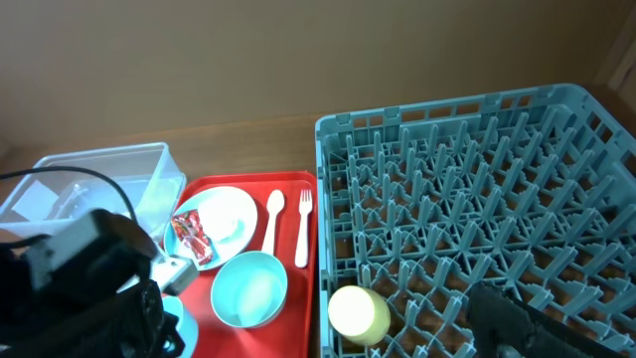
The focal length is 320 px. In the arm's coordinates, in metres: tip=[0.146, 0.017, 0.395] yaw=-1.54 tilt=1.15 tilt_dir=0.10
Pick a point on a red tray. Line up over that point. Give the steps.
Red tray: at (274, 341)
Going straight down, the gripper lands: below the picture
Error right in the picture ~ -0.120 m
Error up in the picture ~ 0.090 m
Picture right, in the arm's axes = (cos(yaw), sin(yaw)) = (cos(-1.54), sin(-1.54)) = (0.031, -1.000)
Picture up, in the arm's axes = (-sin(yaw), cos(yaw)) = (1.000, 0.031)
Move = error right * picture right + error up * picture up = -0.120 * (0.031, -1.000) + 0.090 * (1.000, 0.031) = (0.086, 0.123) m
New position = tip + move = (0.146, 0.017) + (0.086, 0.123) = (0.232, 0.140) m
Length of the move = sqrt(0.086**2 + 0.123**2) = 0.150 m
Lined up before the move (within 0.02 m)? 0.150 >= 0.02, so no
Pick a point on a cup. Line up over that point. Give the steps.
Cup: at (359, 308)
Going straight down, the gripper lands: below the picture
Error right in the picture ~ 0.008 m
Error up in the picture ~ 0.097 m
Picture right, in the arm's axes = (cos(yaw), sin(yaw)) = (cos(-1.54), sin(-1.54)) = (0.031, -1.000)
Picture up, in the arm's axes = (-sin(yaw), cos(yaw)) = (1.000, 0.031)
Move = error right * picture right + error up * picture up = 0.008 * (0.031, -1.000) + 0.097 * (1.000, 0.031) = (0.097, -0.005) m
New position = tip + move = (0.146, 0.017) + (0.097, -0.005) = (0.243, 0.012) m
Length of the move = sqrt(0.097**2 + (-0.005)**2) = 0.097 m
Lined up before the move (within 0.02 m)? 0.097 >= 0.02, so no
